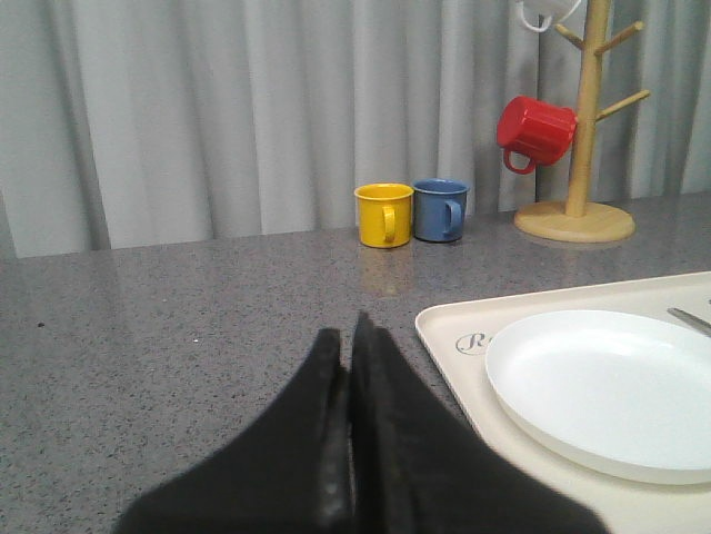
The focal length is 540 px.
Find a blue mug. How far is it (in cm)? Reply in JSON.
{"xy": [440, 199], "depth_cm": 67.8}
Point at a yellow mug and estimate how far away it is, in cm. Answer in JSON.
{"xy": [383, 203], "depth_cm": 66.4}
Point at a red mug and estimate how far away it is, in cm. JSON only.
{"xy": [537, 128], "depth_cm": 65.8}
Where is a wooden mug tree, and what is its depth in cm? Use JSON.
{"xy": [576, 219], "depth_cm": 73.2}
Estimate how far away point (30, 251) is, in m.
0.713
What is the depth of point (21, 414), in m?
0.401
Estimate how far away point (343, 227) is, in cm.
78.4
